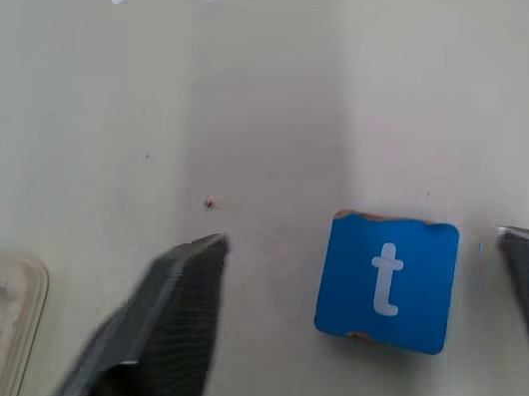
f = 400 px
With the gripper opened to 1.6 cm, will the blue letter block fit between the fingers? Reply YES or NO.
NO.
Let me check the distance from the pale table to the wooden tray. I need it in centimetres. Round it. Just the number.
11
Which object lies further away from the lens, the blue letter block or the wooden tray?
wooden tray
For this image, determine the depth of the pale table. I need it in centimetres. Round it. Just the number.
12
